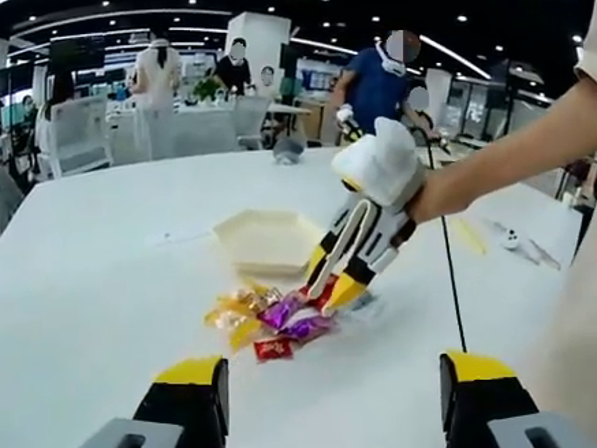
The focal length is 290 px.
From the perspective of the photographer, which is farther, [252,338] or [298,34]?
[298,34]

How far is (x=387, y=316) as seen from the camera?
403 mm

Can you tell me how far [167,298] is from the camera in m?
0.397

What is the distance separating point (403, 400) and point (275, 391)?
148mm

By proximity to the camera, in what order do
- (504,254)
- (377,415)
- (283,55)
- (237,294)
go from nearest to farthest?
(377,415) → (237,294) → (504,254) → (283,55)

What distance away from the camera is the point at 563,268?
1.765 ft

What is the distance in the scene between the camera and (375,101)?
1546 millimetres

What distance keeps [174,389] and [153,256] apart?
0.464 m

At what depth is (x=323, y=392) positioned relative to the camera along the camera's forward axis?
287 mm

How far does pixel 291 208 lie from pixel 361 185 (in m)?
0.463

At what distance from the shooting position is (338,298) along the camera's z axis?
0.994ft

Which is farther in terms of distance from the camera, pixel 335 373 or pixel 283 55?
pixel 283 55

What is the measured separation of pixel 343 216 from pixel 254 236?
0.891 ft

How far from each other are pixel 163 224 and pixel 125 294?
228 millimetres

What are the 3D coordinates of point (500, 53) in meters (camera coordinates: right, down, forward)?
(3.897, -3.420, 3.919)

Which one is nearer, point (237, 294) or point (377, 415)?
point (377, 415)

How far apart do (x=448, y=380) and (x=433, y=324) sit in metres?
0.354

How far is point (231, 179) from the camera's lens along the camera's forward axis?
870 millimetres

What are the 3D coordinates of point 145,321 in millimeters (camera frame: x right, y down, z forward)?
(-218, 135, 349)

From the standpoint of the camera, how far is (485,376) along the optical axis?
7.4 centimetres

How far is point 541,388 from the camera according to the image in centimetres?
24.9

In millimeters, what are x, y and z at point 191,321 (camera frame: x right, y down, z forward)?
(-150, 134, 365)

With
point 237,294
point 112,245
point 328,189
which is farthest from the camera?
point 328,189
